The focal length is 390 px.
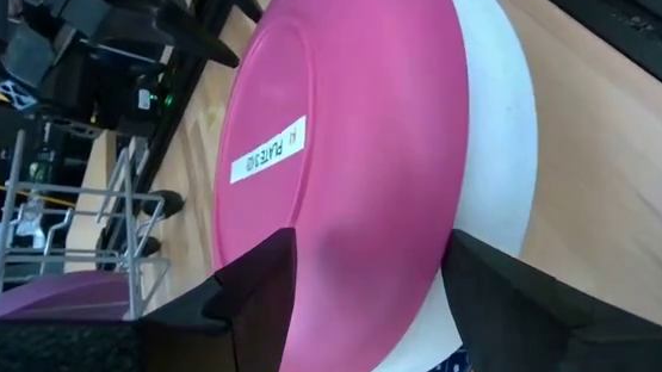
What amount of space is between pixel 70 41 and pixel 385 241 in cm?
19.4

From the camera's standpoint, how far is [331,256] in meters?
0.114

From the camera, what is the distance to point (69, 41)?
0.193 metres

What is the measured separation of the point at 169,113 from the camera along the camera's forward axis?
45.4 centimetres

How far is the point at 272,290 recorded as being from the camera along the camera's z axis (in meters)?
0.078

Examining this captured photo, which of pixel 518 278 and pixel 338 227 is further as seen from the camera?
pixel 338 227

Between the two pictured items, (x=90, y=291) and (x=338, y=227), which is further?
(x=90, y=291)

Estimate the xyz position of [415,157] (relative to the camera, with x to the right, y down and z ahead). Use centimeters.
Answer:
(2.2, -0.7, 10.2)

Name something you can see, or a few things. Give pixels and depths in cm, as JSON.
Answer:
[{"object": "white bowl", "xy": [493, 141], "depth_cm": 10.9}]

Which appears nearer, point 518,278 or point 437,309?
point 518,278

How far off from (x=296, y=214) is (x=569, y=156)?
9.6cm

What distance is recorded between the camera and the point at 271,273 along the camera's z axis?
0.077 metres

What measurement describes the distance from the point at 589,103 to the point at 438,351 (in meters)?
0.098

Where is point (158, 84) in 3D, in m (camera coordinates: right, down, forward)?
(-0.218, -0.128, 0.477)

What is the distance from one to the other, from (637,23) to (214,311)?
14.8 centimetres

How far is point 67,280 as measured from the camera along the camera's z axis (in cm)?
28.5

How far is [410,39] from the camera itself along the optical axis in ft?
0.353

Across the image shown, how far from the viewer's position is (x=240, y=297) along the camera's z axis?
0.215 feet
